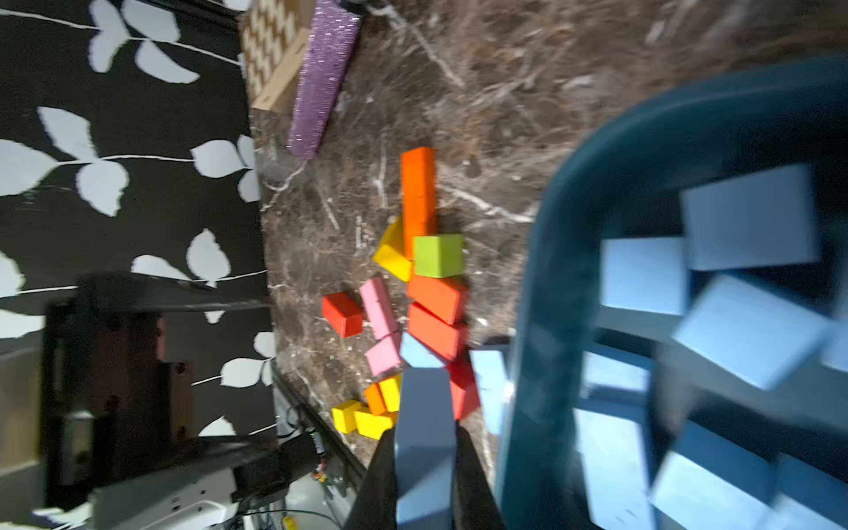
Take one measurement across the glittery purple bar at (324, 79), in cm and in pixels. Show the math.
Real size ≈ 4.4 cm
Opposite edges: (300, 72), (340, 84)
Apparent size = √((340 − 300)² + (84 − 72)²) = 42 px
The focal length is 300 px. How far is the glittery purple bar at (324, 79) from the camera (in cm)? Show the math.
Depth = focal length × real size / apparent size = 300 × 4.4 / 42 = 31.4 cm
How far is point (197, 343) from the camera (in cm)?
66.3
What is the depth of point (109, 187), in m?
0.544
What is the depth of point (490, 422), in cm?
22.9
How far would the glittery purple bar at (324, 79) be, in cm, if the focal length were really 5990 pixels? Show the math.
Depth = focal length × real size / apparent size = 5990 × 4.4 / 42 = 627.5 cm
